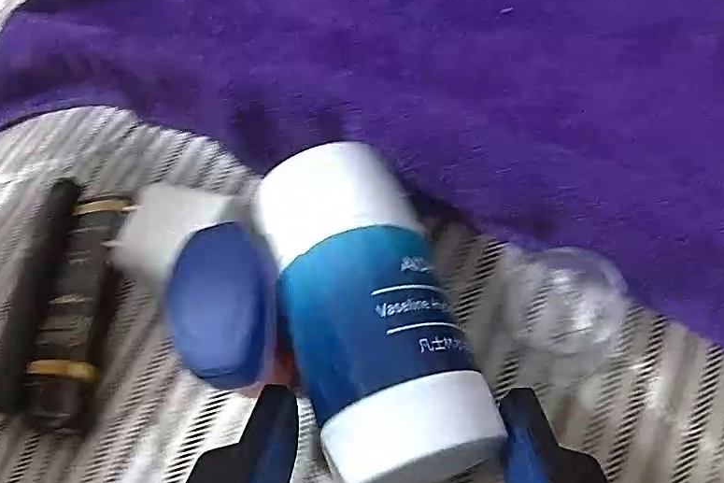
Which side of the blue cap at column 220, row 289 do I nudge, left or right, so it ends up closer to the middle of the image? left
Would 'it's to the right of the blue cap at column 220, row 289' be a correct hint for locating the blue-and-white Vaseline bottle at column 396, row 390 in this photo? yes
